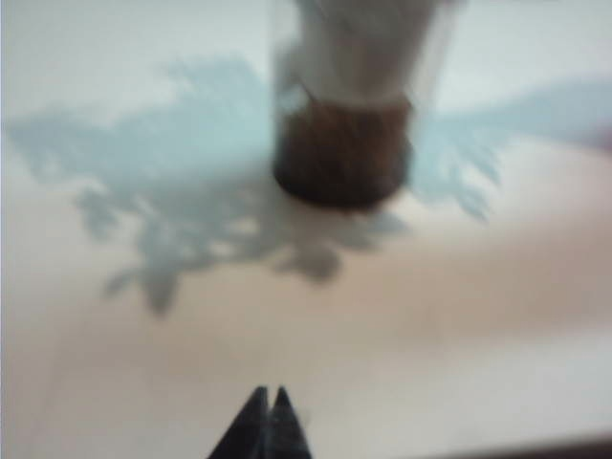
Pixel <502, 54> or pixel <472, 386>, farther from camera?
Pixel <502, 54>.
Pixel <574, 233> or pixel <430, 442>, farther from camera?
Pixel <574, 233>.
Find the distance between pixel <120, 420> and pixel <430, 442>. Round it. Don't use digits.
Five inches.
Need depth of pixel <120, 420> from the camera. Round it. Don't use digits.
Seven inches.
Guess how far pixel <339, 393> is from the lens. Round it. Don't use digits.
Eight inches.
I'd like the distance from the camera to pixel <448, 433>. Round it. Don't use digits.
Seven inches.
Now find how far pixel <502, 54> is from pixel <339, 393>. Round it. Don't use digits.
Sixteen inches.
